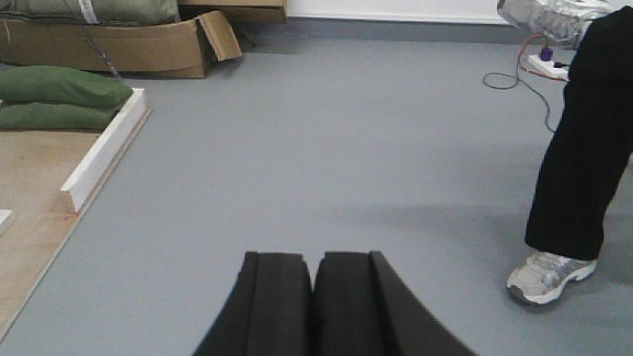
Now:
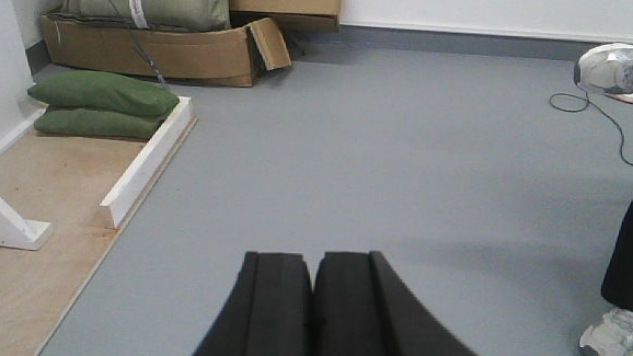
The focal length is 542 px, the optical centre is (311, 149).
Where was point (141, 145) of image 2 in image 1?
[97, 135]
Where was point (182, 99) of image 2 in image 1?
[135, 90]
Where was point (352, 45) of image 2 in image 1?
[299, 35]
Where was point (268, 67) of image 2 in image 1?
[220, 58]
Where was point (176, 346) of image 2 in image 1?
[142, 312]
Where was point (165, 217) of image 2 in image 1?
[125, 200]
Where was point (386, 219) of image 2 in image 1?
[335, 191]
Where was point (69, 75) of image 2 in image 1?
[21, 70]
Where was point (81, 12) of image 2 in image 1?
[30, 10]
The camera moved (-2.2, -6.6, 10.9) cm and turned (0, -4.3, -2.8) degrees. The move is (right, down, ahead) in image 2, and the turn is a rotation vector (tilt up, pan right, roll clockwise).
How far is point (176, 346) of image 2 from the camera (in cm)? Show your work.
Same point in image 1: (142, 312)
Lens distortion: small
Corrected for the turn = (142, 312) rotated by (0, 4.3, 2.8) degrees = (178, 301)
Disparity in y = 301 - 346 = -45 px
Pixels from centre = 301 - 149 = 152 px
Depth = (focal length * move down - pixels from centre * move ahead) / disparity = (542 * (-6.6) - 152 * 10.9) / (-45) = (-3577.2 - 1656.8) / (-45) = -5234 / (-45) = 116.3 cm
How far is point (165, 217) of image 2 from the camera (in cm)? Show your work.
Same point in image 1: (125, 200)
Lens distortion: small
Corrected for the turn = (125, 200) rotated by (0, 4.3, 2.8) degrees = (167, 191)
Disparity in y = 191 - 217 = -26 px
Pixels from centre = 191 - 149 = 42 px
Depth = (focal length * move down - pixels from centre * move ahead) / disparity = (542 * (-6.6) - 42 * 10.9) / (-26) = (-3577.2 - 457.8) / (-26) = -4035 / (-26) = 155.2 cm
